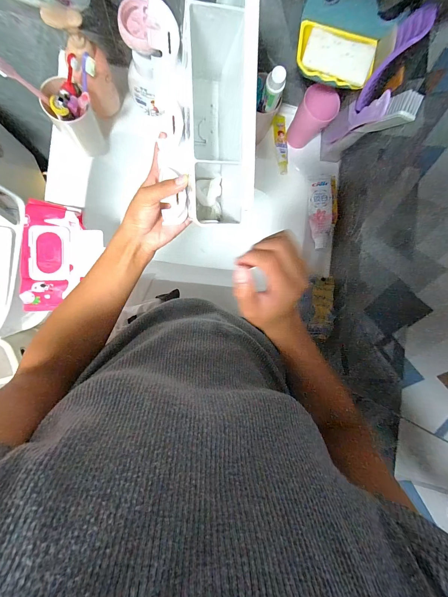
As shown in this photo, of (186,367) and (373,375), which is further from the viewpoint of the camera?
(373,375)

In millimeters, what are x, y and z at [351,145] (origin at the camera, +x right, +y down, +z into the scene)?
(261, -313, 525)

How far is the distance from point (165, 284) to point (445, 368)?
47.1cm

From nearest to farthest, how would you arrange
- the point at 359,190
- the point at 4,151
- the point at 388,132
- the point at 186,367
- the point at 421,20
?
the point at 186,367 → the point at 421,20 → the point at 388,132 → the point at 359,190 → the point at 4,151

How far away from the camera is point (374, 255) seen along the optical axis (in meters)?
0.463

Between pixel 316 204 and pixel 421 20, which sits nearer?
pixel 421 20

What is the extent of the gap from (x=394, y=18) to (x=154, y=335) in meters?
0.562

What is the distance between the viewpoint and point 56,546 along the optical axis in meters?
0.118

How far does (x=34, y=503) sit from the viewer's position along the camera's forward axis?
12.8cm

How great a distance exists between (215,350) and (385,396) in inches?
11.18

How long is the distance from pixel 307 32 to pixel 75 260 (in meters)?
0.522

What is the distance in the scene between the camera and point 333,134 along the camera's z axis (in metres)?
0.523

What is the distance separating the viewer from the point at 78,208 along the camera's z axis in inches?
19.82

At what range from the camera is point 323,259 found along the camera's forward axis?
56.5cm

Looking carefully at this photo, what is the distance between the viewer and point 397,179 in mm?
424

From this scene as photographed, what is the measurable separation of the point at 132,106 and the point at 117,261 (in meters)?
0.373

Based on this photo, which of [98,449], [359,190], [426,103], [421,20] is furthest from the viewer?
[359,190]

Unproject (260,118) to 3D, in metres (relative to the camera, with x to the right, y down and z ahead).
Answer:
(0.077, -0.379, 0.542)

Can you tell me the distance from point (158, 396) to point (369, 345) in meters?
0.378

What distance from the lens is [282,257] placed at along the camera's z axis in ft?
0.825

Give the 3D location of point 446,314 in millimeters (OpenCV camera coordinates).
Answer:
(284, 20, 329)

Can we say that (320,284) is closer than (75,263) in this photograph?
No

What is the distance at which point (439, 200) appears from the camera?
0.350m
